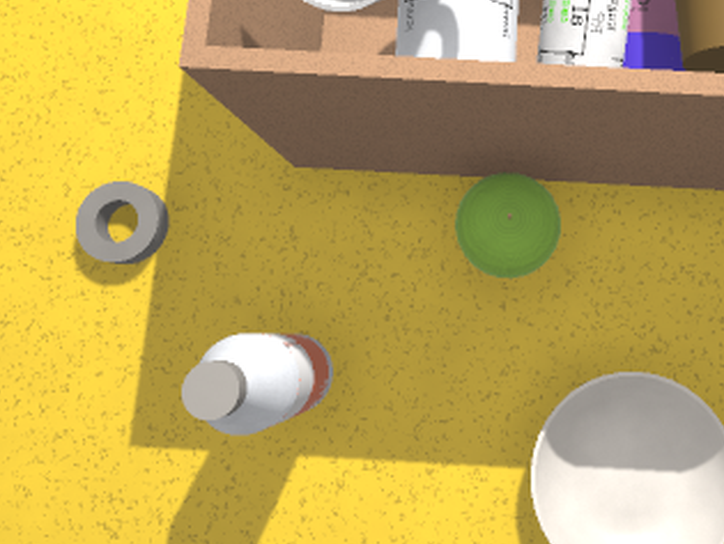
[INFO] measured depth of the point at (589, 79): 33.5 centimetres.
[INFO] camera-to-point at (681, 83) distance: 32.7 centimetres.
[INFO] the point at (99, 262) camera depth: 60.6 centimetres.
